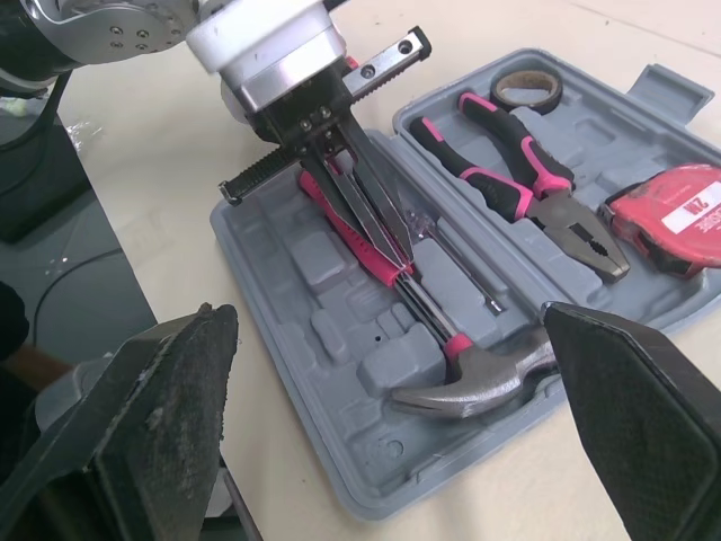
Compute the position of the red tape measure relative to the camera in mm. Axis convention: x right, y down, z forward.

(149, -28, 213)

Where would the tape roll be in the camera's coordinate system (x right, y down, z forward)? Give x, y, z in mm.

(116, -133, 302)

